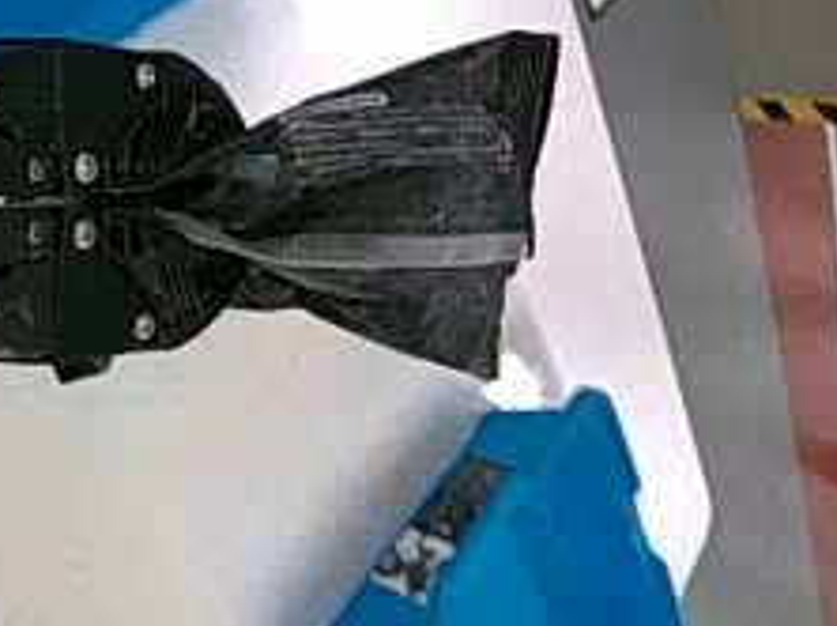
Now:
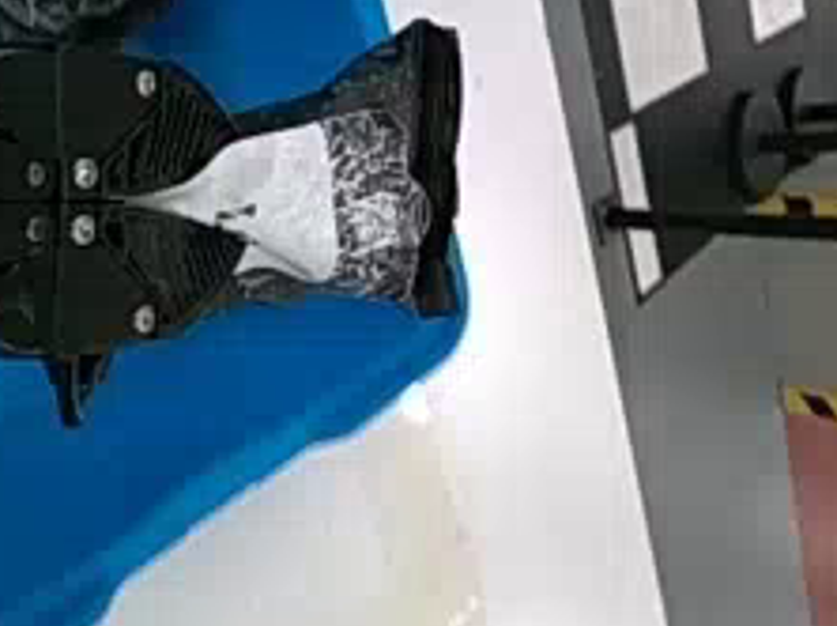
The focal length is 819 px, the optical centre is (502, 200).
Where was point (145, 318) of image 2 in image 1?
on the gripper
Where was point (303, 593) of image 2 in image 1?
hidden
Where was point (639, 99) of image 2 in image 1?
out of view
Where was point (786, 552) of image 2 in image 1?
[747, 250]
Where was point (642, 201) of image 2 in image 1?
out of view
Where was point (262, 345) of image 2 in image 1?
out of view
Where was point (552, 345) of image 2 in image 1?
out of view
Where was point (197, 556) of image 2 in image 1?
hidden
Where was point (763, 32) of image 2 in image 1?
out of view
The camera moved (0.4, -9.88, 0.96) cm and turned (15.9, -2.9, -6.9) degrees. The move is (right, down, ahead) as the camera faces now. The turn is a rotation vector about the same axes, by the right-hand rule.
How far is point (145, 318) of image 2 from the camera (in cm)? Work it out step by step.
In image 1: it moves with the camera, so can't triangulate
Estimated depth ~ 16.1 cm
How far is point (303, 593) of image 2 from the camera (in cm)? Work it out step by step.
In image 1: hidden, so can't triangulate
Estimated depth ~ 36.1 cm
